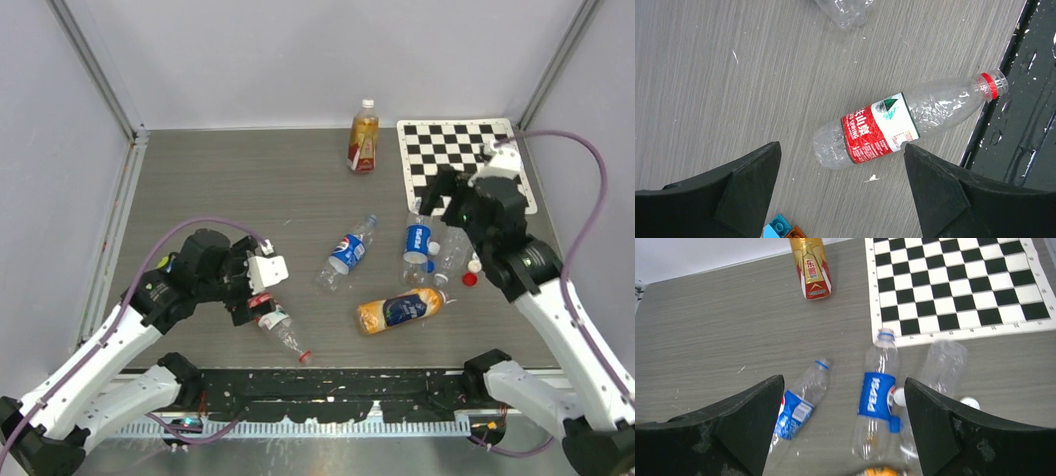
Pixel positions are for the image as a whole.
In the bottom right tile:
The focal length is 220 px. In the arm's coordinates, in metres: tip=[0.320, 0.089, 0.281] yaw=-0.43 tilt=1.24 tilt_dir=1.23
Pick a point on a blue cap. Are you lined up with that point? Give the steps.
Blue cap: pixel (894, 424)
Spot straight below the gripper: (878, 411)
Gap right in the picture: about 0.020 m
Gap up in the picture: about -0.017 m
Picture right, in the arm's axes = (cos(yaw), sin(yaw)) = (cos(-0.43), sin(-0.43)) = (0.909, -0.417)
Picture up, in the arm's axes = (-sin(yaw), cos(yaw)) = (0.417, 0.909)
Move = gap right * picture right + gap up * picture up = 0.020 * (0.909, -0.417) + (-0.017) * (0.417, 0.909) = (0.011, -0.024) m
Goal = tip + move = (0.320, 0.089) + (0.011, -0.024) = (0.331, 0.065) m
Distance to move = sqrt(0.011^2 + (-0.024)^2) = 0.026 m
Lined up (within 0.02 m)? 0.026 >= 0.02, so no
